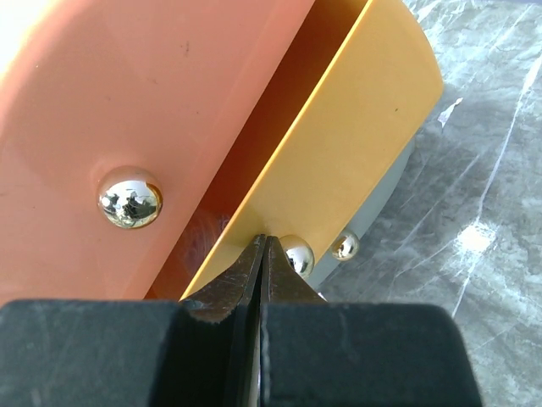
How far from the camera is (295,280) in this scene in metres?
0.09

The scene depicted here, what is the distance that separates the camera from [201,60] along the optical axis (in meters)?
0.11

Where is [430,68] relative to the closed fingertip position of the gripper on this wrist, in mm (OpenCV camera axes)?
(76, -80, 2)

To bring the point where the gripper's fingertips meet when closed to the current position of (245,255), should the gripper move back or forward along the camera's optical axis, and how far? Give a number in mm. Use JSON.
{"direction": "back", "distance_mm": 34}

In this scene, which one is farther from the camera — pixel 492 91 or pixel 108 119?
pixel 492 91

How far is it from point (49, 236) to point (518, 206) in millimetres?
264

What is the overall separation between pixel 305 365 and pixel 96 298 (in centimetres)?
14.8

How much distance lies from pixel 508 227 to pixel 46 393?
0.854 feet

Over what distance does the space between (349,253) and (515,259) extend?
0.354ft

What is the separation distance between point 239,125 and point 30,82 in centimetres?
7.0

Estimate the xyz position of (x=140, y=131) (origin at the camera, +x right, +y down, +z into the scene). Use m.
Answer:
(-0.048, -0.025, 0.116)

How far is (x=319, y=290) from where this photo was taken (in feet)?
1.00

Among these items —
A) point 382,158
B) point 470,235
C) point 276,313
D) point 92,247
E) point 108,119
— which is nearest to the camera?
point 276,313

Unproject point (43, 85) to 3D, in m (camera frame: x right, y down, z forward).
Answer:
(-0.067, -0.033, 0.094)

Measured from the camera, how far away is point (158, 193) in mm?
124

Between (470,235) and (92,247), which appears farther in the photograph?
(470,235)

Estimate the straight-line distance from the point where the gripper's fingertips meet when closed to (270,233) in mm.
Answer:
7

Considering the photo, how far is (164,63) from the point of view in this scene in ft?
0.35

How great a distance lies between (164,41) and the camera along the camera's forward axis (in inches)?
4.09

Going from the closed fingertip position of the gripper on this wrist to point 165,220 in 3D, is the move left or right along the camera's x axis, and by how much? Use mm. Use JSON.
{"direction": "left", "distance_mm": 43}

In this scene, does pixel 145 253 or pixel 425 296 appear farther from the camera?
pixel 425 296

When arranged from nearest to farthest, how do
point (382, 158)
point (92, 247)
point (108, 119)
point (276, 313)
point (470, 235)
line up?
point (276, 313) < point (108, 119) < point (92, 247) < point (382, 158) < point (470, 235)

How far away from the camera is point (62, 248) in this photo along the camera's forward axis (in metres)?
0.13

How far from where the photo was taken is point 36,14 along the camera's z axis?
87mm

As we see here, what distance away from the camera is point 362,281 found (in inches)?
11.04

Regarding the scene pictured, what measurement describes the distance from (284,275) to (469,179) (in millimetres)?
203

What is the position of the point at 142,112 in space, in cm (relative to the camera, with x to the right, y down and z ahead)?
(-4.6, -3.0, 11.3)
